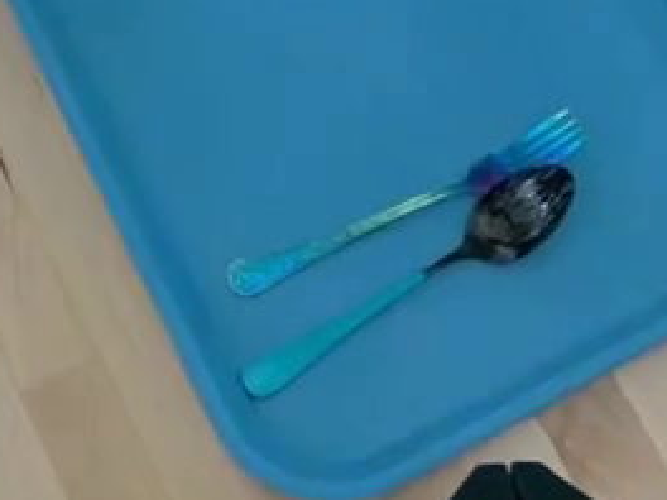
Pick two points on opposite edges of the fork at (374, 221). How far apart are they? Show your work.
True size ≈ 21.0 cm
Endpoints: (234, 287), (580, 127)
Size in pixels = sqrt((580 - 234)^2 + (287 - 127)^2) = 381 px
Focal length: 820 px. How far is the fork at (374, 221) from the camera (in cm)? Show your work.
Depth = focal length * true size / size in pixels = 820 * 21.0 / 381 = 45.2 cm
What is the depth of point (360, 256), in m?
0.447
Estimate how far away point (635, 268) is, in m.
0.446
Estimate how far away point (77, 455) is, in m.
0.427
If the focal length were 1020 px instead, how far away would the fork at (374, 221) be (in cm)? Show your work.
Depth = focal length * true size / size in pixels = 1020 * 21.0 / 381 = 56.2 cm
